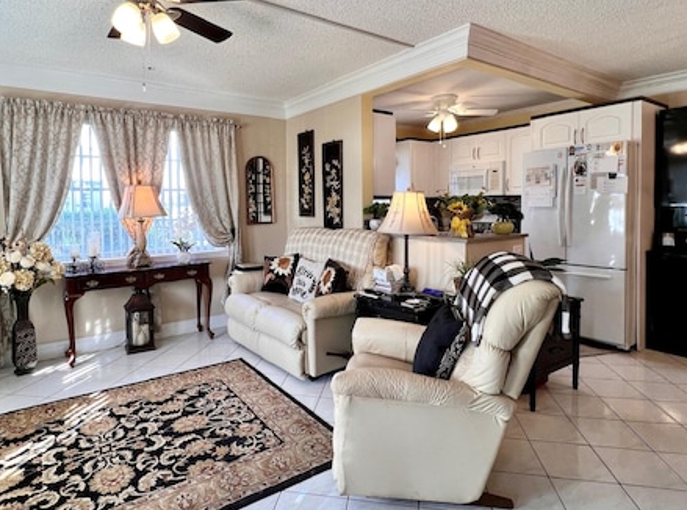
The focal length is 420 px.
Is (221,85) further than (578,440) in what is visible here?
Yes

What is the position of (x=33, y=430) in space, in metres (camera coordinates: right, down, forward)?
(-1.83, 1.03, 2.39)

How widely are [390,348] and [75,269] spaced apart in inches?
111

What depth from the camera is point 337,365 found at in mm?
3239

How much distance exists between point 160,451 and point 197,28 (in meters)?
2.26

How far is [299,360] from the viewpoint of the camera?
312cm

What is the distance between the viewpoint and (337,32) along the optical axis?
9.18 ft

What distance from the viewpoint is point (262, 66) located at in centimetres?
344

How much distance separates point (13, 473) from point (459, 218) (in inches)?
119

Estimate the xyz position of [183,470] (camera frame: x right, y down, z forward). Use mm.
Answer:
(-812, 1072, 2120)

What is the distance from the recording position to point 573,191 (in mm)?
4117

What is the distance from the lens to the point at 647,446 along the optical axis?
2.50 metres

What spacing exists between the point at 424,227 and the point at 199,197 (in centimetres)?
246

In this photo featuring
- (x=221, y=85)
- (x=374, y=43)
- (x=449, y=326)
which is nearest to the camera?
(x=449, y=326)

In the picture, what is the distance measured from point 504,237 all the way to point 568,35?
1465 mm

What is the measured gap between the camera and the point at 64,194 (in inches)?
138

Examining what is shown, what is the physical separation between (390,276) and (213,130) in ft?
8.12

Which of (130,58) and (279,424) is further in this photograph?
(130,58)

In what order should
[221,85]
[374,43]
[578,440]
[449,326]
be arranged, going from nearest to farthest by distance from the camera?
[449,326], [578,440], [374,43], [221,85]

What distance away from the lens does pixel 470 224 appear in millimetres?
3127

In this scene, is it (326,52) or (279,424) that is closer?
(279,424)

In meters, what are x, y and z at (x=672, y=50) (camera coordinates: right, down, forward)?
(2.48, -1.57, 3.38)

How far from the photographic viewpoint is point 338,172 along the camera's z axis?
4.19 metres
